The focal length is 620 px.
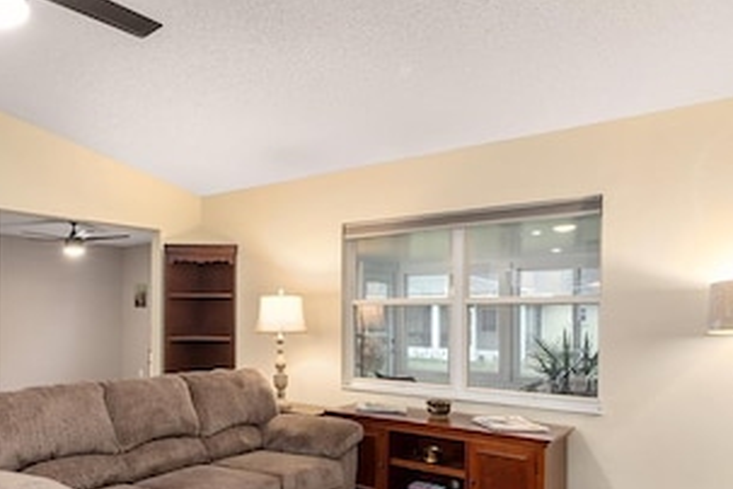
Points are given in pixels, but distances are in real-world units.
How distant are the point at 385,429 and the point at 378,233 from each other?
145cm

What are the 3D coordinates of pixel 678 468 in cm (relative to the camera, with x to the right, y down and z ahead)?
(162, 123, 366)

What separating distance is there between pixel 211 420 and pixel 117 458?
74 centimetres

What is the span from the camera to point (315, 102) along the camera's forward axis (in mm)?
3877

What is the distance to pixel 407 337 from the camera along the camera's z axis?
4.72 metres

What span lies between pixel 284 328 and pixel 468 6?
2.47 meters

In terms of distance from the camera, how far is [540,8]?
2946 mm

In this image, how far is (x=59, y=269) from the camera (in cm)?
671

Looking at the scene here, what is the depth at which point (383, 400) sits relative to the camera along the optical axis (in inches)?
180

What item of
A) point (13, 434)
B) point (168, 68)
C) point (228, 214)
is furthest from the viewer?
point (228, 214)

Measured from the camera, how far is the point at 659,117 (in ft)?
12.8

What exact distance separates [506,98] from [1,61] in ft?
9.50

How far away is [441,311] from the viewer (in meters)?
4.58

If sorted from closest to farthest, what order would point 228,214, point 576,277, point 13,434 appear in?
point 13,434 < point 576,277 < point 228,214

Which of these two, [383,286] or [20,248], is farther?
[20,248]

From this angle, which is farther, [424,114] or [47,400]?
[424,114]

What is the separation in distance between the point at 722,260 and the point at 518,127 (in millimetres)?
1279

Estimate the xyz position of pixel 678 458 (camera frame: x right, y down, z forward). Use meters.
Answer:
(1.62, 1.18, 3.66)

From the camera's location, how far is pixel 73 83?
363cm

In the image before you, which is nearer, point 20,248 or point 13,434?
point 13,434

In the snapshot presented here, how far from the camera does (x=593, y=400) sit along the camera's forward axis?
3974mm

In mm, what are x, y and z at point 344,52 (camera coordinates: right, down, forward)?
(-150, -957, 3306)

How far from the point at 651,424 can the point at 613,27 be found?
2096mm
